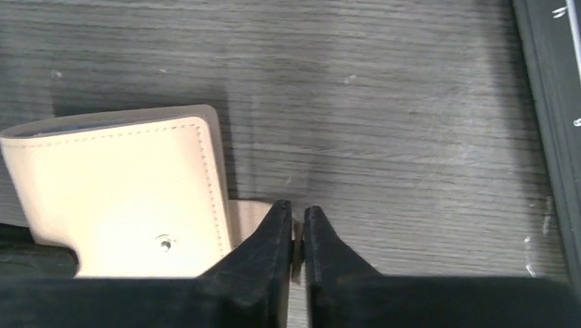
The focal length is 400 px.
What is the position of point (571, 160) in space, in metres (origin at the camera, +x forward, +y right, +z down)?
(0.130, 0.094, -0.001)

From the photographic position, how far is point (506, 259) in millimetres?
166

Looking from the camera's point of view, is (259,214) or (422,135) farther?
(259,214)

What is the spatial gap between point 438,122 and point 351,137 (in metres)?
0.034

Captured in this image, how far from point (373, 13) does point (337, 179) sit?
0.214 feet

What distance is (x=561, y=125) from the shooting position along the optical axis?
0.127 metres

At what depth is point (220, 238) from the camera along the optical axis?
6.29 inches

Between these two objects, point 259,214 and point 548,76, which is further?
point 259,214

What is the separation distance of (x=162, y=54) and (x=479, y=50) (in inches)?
4.67

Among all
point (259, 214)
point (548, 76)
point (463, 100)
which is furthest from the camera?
point (259, 214)

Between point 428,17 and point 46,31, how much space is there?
14.6cm

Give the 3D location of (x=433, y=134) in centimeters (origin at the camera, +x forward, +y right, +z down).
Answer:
(15.4, 5.6, -1.1)

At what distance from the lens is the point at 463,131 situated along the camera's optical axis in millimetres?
152

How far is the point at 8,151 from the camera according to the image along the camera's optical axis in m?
0.143

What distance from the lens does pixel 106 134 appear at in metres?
0.141

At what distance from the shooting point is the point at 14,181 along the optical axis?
14.9 cm

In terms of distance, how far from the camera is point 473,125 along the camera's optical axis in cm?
15.0

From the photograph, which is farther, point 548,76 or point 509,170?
point 509,170

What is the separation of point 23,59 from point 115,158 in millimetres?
65

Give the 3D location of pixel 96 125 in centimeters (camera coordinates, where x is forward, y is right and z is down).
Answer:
(14.7, -7.0, -1.4)

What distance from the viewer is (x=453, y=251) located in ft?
0.553

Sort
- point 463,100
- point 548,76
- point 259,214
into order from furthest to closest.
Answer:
point 259,214 → point 463,100 → point 548,76
